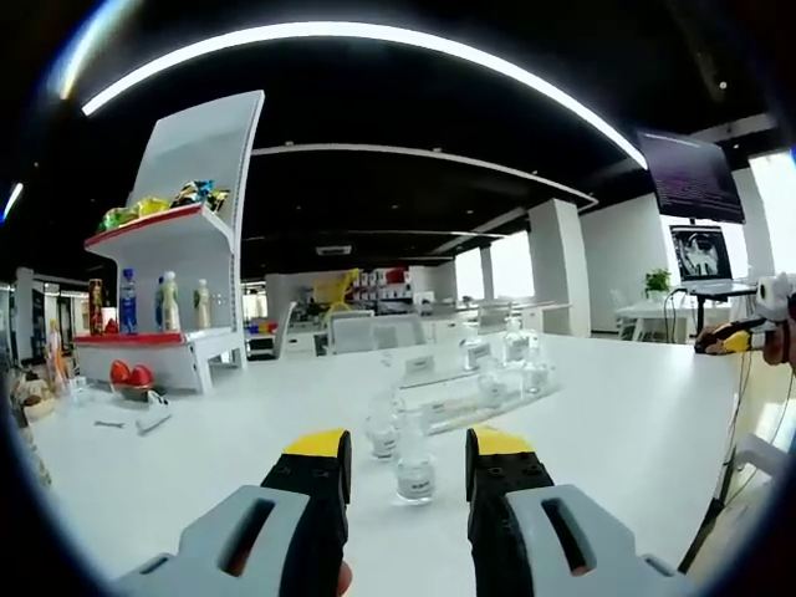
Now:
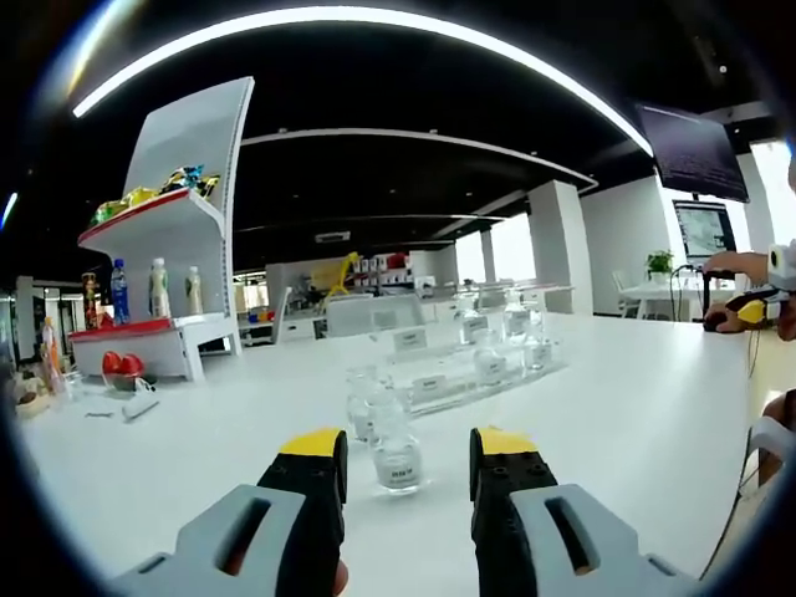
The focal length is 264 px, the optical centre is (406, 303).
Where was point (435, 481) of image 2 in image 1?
[444, 491]
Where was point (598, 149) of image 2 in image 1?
[598, 168]
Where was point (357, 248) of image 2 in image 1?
[357, 261]
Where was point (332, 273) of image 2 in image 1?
[331, 285]
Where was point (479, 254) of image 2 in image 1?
[478, 270]
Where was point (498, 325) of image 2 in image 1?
[499, 351]
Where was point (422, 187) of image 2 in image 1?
[424, 203]
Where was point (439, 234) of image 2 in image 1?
[439, 250]
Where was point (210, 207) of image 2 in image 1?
[221, 222]
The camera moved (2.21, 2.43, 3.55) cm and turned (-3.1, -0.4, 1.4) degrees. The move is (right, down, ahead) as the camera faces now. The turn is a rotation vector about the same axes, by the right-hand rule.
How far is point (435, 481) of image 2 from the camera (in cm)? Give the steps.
Match in image 1: (444, 491)
Lens distortion: too large to triangulate
Estimated depth ≈ 20.0 cm
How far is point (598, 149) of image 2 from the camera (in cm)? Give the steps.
Match in image 1: (598, 168)
Lens distortion: too large to triangulate
Estimated depth ≈ 263.6 cm
